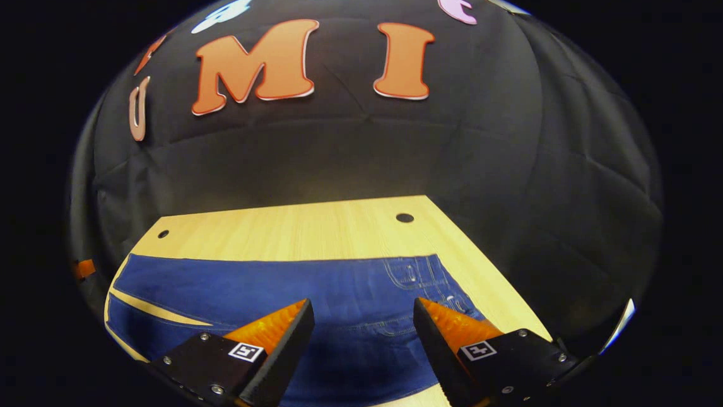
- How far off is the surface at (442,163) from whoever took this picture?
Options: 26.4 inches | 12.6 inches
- 26.4 inches
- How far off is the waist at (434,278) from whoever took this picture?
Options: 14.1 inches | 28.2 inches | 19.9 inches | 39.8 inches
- 14.1 inches
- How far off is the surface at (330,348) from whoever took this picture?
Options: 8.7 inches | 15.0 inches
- 8.7 inches
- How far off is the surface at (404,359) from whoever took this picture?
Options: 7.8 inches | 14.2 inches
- 7.8 inches
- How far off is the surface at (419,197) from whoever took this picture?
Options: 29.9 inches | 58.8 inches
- 29.9 inches
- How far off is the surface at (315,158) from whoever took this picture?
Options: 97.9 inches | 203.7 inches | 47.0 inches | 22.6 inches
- 22.6 inches
